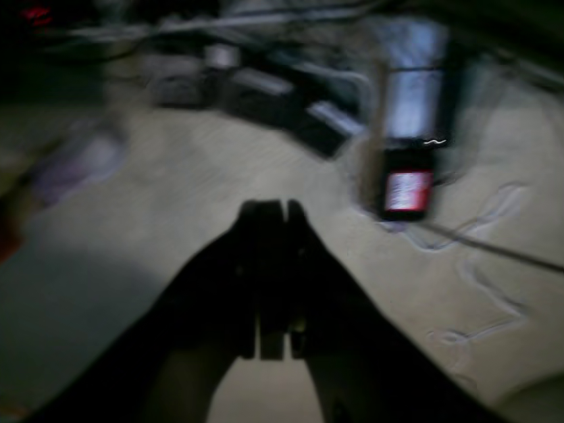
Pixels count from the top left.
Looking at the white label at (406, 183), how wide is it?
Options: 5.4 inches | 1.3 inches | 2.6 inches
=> 2.6 inches
